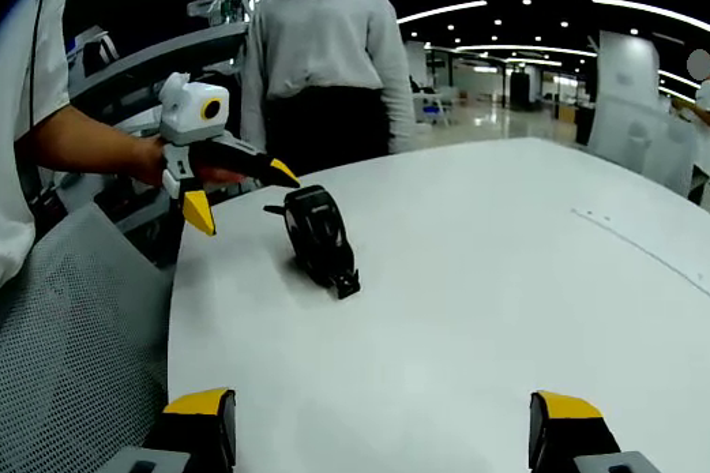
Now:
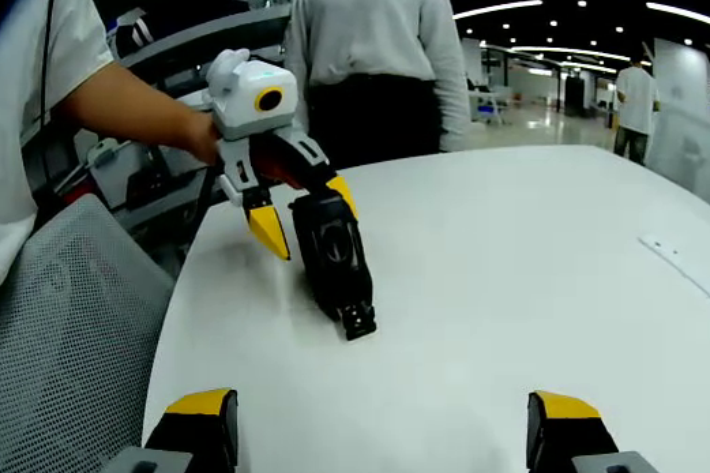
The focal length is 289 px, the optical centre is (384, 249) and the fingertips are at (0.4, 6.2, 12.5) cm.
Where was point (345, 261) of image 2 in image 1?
[332, 237]
